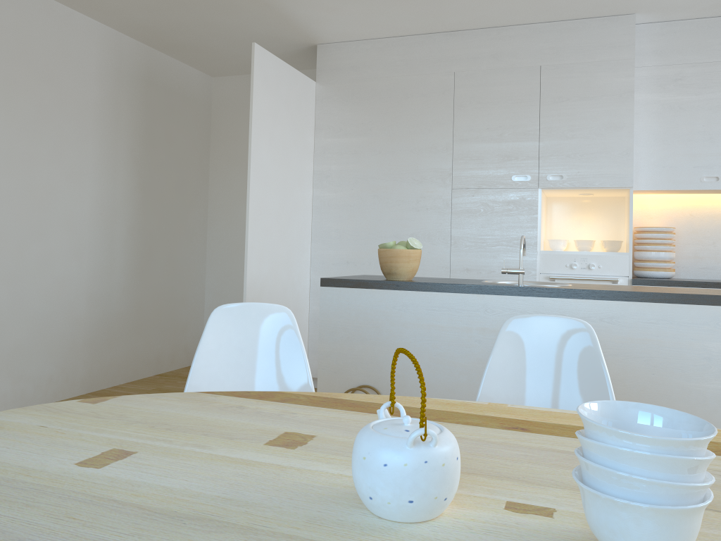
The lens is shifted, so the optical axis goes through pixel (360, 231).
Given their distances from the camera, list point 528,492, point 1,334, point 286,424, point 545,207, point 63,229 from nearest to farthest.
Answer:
point 528,492, point 286,424, point 1,334, point 63,229, point 545,207

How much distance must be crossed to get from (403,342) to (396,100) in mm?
2443

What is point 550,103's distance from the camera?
14.1 ft

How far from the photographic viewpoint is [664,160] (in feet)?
13.8

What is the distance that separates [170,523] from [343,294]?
2.05 metres

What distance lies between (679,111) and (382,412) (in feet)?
13.3

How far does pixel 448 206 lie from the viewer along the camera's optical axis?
4498mm

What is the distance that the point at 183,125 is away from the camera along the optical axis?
5.52 metres

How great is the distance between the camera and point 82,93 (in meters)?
4.42

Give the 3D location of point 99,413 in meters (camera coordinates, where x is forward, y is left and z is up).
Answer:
(1.27, 0.53, -0.37)

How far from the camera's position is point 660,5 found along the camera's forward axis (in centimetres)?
399

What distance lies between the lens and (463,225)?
446cm

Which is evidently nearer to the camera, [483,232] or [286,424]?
[286,424]

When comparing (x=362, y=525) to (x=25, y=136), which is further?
(x=25, y=136)

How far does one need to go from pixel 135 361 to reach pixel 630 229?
3.83m

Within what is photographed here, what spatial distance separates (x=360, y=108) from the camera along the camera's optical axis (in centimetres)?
476

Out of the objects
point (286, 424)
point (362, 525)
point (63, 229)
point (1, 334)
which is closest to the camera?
point (362, 525)

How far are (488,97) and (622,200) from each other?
1.28 metres

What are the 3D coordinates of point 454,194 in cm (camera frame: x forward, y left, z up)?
(449, -68, 27)

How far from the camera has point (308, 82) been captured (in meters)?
4.77

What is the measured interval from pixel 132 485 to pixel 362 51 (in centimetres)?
427

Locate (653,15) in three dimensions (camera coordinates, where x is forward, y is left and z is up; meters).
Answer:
(4.16, -1.96, 1.44)

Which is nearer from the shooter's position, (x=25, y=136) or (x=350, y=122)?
(x=25, y=136)
